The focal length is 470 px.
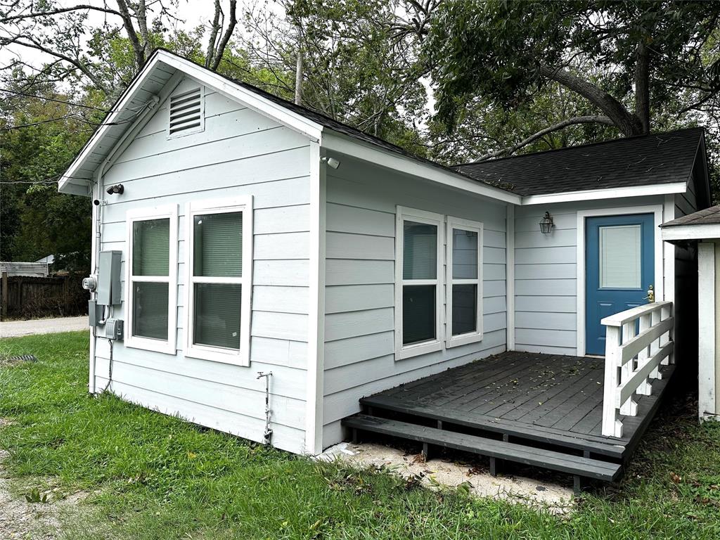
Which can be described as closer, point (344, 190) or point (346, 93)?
point (344, 190)

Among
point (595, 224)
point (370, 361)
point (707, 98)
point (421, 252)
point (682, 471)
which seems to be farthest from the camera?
point (707, 98)

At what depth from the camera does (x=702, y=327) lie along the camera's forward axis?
169 inches

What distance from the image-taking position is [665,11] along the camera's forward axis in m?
6.86

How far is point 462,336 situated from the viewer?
18.3 ft

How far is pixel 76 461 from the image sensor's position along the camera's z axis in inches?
145

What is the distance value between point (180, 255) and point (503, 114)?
8895 millimetres

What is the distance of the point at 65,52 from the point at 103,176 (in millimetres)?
8020

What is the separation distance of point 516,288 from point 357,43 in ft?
28.3

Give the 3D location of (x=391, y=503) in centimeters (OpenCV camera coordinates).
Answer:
(19, 141, 283)

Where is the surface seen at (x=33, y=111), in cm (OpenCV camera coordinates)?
(-1292, -627, 1856)

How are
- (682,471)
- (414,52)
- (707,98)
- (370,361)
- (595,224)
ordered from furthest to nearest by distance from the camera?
1. (414,52)
2. (707,98)
3. (595,224)
4. (370,361)
5. (682,471)

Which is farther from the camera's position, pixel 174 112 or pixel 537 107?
pixel 537 107

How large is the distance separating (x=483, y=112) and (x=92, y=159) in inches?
495

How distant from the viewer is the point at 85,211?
1593 cm

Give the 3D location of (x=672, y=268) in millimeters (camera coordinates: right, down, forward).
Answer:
(3727, -21, 5598)

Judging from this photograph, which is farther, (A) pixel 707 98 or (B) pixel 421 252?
(A) pixel 707 98

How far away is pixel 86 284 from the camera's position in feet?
18.1

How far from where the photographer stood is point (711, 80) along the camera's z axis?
847 centimetres

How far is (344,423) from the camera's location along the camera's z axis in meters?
3.87

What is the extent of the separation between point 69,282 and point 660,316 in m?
17.0

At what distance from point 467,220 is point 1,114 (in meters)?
14.7

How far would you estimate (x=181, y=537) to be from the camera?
2.60 m
